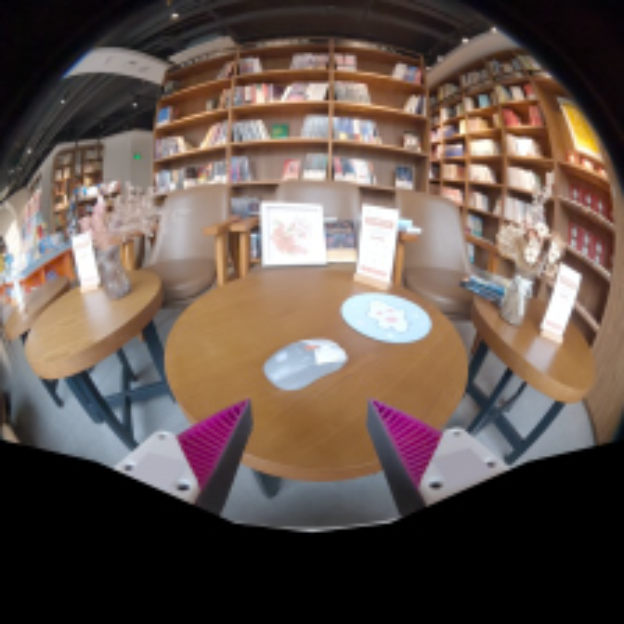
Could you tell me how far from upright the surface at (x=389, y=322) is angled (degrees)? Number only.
89
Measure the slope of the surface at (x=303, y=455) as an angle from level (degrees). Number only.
0
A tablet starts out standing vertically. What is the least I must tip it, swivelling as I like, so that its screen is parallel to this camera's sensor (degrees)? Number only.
30
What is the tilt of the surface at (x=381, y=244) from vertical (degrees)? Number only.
1
